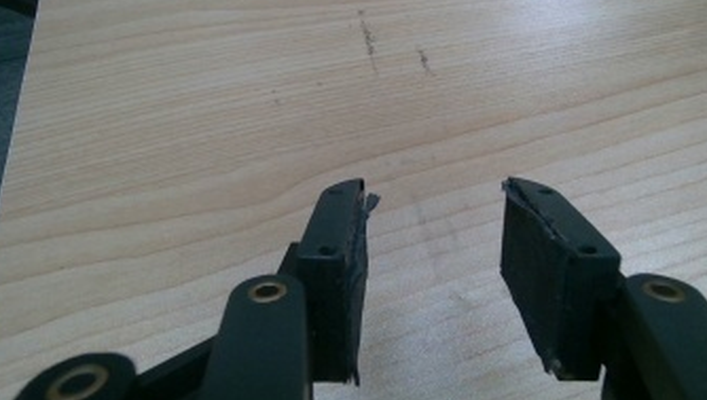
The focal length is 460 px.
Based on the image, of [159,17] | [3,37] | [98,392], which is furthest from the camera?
[3,37]

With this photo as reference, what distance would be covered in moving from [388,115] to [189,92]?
3.33 inches

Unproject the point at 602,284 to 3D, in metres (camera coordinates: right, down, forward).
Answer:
(0.040, 0.014, 0.071)

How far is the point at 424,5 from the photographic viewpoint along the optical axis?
0.209 meters

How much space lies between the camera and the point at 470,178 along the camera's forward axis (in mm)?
162

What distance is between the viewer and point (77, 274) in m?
0.160

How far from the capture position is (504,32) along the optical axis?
0.641 ft

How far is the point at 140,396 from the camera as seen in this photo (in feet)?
0.207

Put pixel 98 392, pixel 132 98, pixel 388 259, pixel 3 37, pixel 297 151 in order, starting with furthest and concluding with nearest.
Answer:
pixel 3 37 > pixel 132 98 > pixel 297 151 > pixel 388 259 > pixel 98 392

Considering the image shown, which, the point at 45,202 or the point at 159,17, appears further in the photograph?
the point at 159,17

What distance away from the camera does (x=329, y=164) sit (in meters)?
0.171

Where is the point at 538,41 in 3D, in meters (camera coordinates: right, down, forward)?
(0.080, -0.069, 0.191)

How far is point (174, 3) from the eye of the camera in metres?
0.226

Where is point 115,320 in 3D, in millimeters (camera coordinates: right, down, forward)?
(-75, 38, 151)

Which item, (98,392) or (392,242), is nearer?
(98,392)

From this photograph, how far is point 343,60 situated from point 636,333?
162mm

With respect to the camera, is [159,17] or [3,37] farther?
[3,37]

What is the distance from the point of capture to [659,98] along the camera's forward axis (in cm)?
17.0

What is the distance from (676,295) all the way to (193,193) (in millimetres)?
151

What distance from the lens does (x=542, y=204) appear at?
87 millimetres

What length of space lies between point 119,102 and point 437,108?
131 mm

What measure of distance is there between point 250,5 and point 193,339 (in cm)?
15.4

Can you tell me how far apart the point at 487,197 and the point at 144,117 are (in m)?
0.139
